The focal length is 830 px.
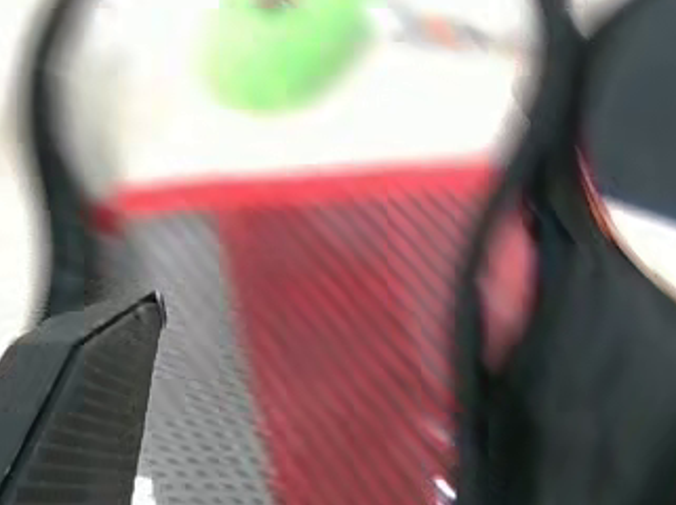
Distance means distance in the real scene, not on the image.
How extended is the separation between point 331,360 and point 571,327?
59 millimetres

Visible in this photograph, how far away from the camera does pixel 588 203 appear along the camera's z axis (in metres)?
0.220

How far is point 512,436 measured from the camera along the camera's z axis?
0.622 feet

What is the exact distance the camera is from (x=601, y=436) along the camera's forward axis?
18.8 cm

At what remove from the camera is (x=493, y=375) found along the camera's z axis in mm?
197

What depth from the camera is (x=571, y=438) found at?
18.9 centimetres

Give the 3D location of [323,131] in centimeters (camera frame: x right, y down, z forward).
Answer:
(-0.4, -3.7, 25.6)

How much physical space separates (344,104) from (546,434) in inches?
4.79

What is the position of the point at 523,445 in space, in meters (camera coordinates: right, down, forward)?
(0.042, 0.044, 0.188)

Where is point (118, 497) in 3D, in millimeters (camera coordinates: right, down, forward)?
(-23, 26, 88)

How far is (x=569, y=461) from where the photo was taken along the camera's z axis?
0.186 meters

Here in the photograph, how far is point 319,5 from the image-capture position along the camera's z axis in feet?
0.903

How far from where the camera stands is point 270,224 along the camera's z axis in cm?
23.0

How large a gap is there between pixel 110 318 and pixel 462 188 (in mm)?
153

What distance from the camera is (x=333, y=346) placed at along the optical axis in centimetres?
20.9
